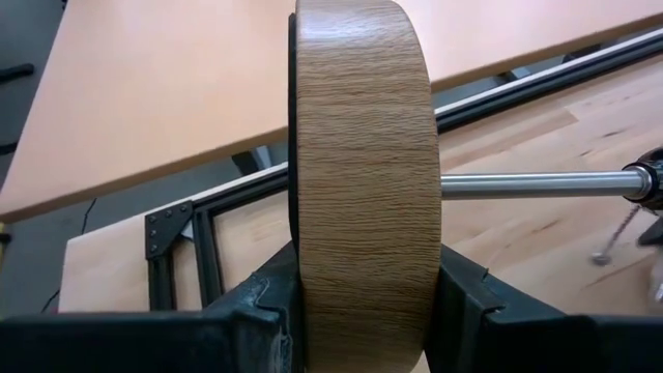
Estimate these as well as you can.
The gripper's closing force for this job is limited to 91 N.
When you look at this photo, can you tell me which of the two, the surface at <259, 112> or the surface at <344, 134>, is positioned farther away from the camera that took it? Answer in a sentence.

The surface at <259, 112> is further.

Does the camera see the round wooden disc at <362, 165> from a shorter distance than the surface at <197, 200>?

Yes

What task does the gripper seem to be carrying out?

The gripper seems to be holding or moving a rounded object with a wood-grain surface above a table.

Tell me if the surface at <21, 50> is nearer to the camera than 50 in.

No

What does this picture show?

It shows a close view of a wood-grained, rounded object at a black gripper, with light wooden tables, a black frame and a metal rod behind it.

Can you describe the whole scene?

A rounded object with a wood-grain surface stands upright between the black fingers of a gripper. Behind it are light wooden tabletops, a black frame with a corner bracket, and a shiny metal rod reaching in from the right. A grey floor shows past the tables.

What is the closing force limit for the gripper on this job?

The closing force limit is 91 N.

